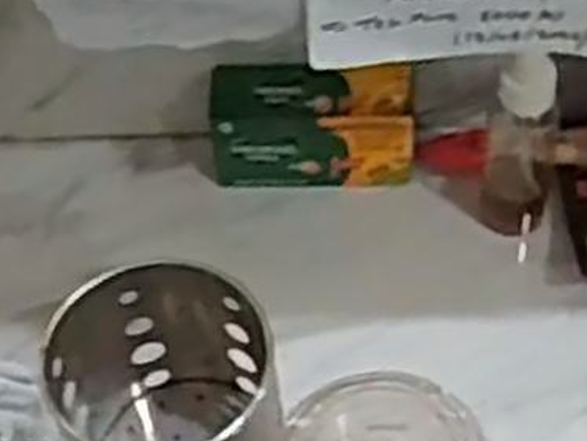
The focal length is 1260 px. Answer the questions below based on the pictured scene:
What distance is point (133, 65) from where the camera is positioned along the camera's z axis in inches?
28.51

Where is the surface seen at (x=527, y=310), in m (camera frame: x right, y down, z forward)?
(0.126, 0.049, 0.680)

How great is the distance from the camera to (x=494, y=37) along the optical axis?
0.542 m

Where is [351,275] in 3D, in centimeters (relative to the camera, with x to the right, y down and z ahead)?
(3.1, 3.0, 68.2)

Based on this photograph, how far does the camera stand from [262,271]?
2.260 ft

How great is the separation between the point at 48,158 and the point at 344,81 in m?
0.194

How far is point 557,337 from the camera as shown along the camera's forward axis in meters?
0.670

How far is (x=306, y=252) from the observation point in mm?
695

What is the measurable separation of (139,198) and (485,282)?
20.7 centimetres

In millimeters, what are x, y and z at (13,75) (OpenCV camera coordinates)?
(-162, -84, 734)

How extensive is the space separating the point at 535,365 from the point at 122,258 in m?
0.238

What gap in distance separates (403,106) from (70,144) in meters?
0.210

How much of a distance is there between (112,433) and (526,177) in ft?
0.830

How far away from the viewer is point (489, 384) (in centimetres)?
65.2

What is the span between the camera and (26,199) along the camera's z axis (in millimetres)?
751

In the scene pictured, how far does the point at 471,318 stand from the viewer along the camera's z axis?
67.2cm

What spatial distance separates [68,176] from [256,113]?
0.437 feet

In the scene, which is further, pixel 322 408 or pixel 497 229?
pixel 497 229

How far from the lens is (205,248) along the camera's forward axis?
70.8cm
